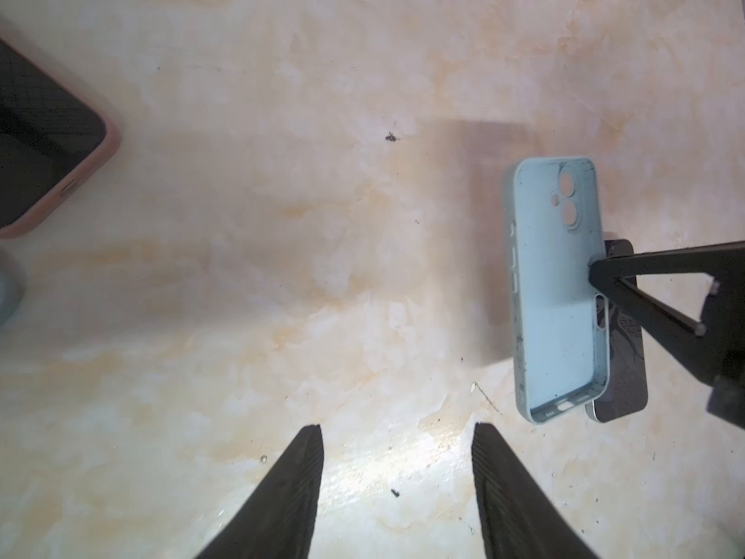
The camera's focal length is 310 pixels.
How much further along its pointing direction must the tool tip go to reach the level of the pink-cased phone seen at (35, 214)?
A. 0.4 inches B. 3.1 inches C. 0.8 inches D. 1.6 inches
B

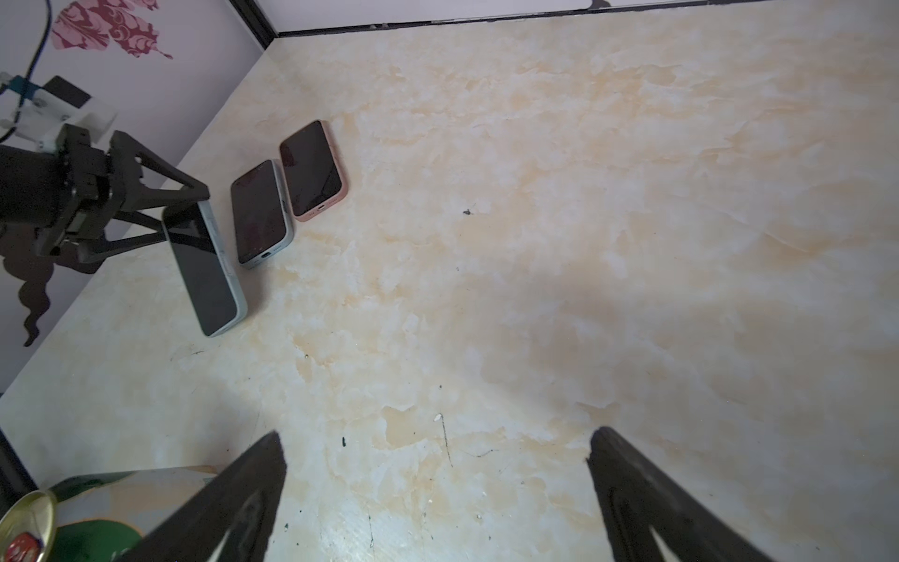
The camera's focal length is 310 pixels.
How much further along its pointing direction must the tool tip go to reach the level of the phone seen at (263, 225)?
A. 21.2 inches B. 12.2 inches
B

